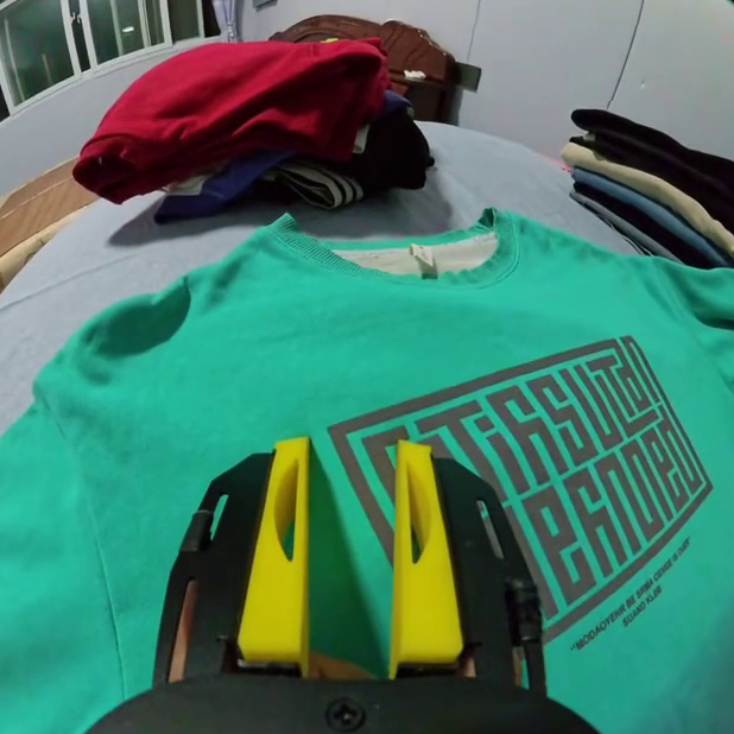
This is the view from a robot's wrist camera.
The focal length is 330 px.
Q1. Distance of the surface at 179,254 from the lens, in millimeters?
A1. 288 mm

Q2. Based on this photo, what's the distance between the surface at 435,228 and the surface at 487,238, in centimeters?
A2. 5.4 cm

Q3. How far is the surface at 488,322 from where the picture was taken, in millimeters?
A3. 238 mm

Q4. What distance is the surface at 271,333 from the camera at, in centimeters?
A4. 20.5 cm

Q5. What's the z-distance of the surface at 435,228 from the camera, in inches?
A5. 13.4 in

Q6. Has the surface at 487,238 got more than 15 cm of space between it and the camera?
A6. yes

